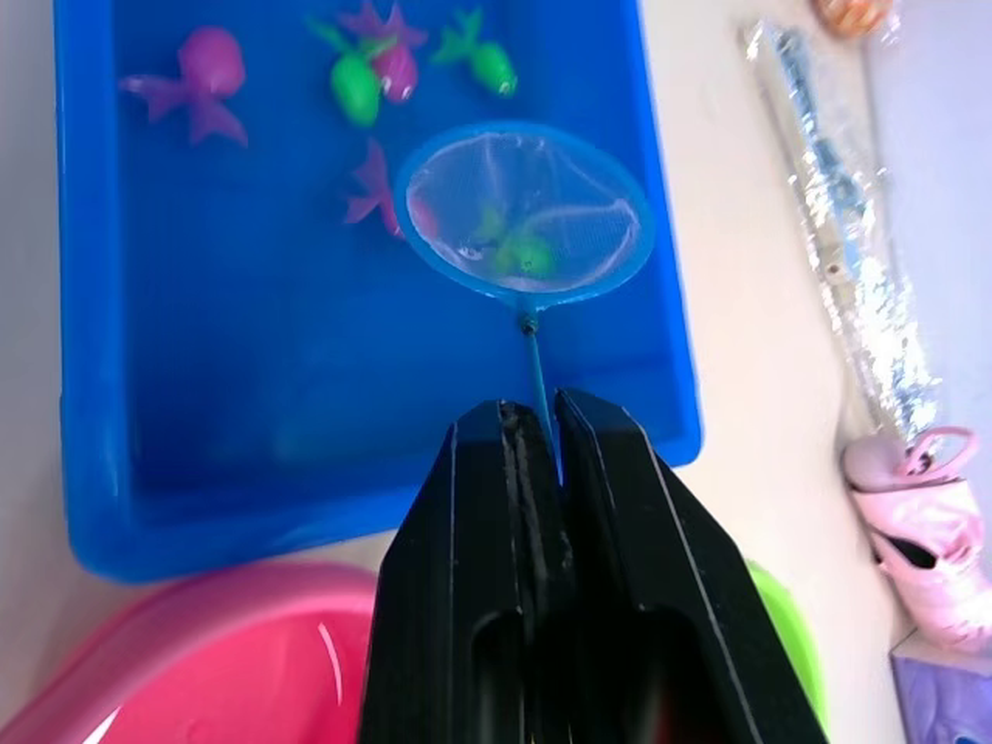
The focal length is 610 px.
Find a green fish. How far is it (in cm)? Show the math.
Position in the image: (487, 58)
Edge pixels: (443, 28), (510, 62)
Span in the image = sqrt((510 - 443)^2 + (62 - 28)^2) = 75 px
Physical span: about 3.1 cm
Depth = focal length * physical span / span in the image = 610 * 3.1 / 75 = 25.2 cm
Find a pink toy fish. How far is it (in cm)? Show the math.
Position in the image: (211, 65)
Edge pixels: (126, 90), (242, 85)
Span in the image = sqrt((242 - 126)^2 + (90 - 85)^2) = 116 px
Physical span: about 3.4 cm
Depth = focal length * physical span / span in the image = 610 * 3.4 / 116 = 17.9 cm
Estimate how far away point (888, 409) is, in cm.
47.9
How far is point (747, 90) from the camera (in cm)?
44.3
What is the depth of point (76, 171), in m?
0.116
